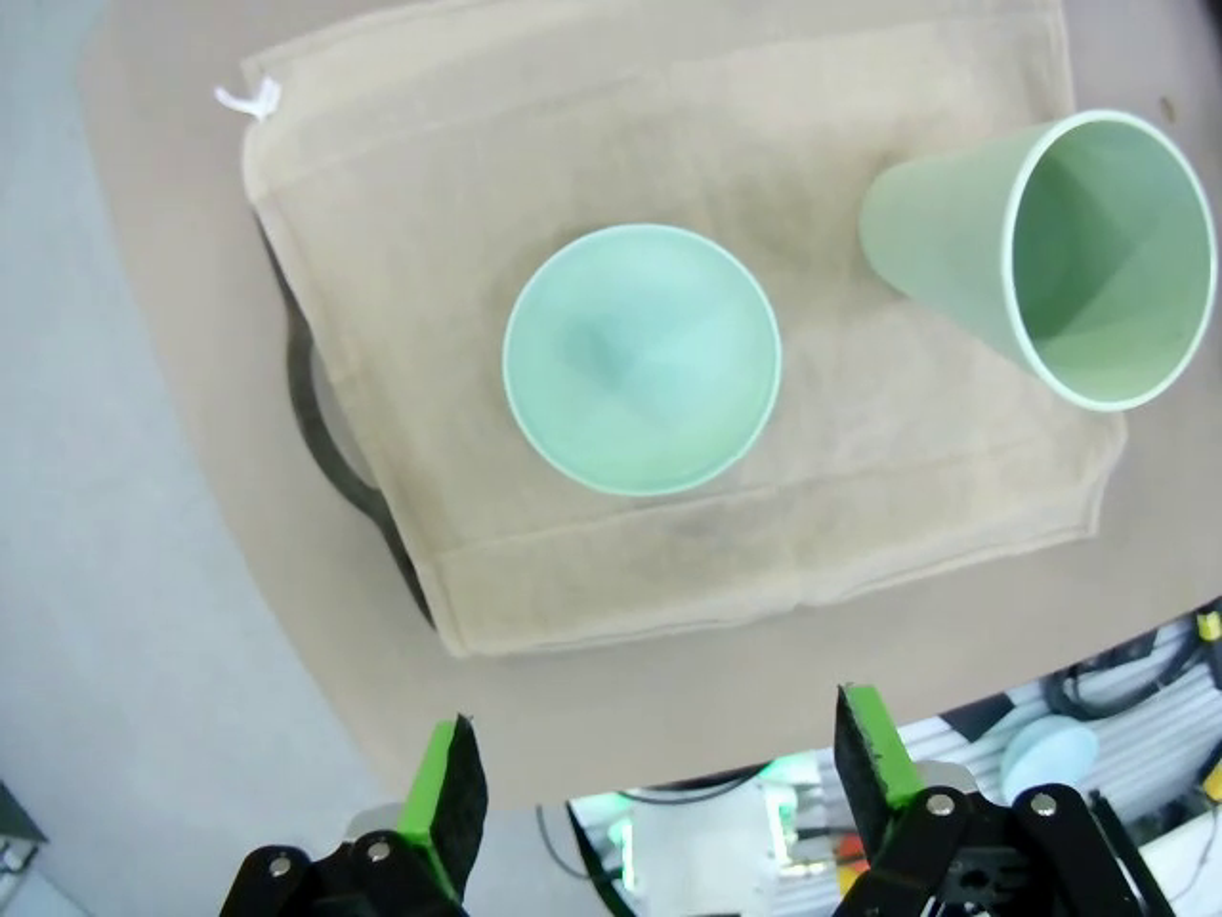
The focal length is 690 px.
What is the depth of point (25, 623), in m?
1.290
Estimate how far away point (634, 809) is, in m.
0.566
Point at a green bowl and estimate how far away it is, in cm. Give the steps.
Pixel: (640, 362)
Edge pixels: (503, 360), (781, 360)
Size in pixels = 781 - 503 = 278 px
True size ≈ 12.4 cm
Depth = focal length · true size / size in pixels = 690 · 12.4 / 278 = 30.8 cm
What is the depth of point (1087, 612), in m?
0.431
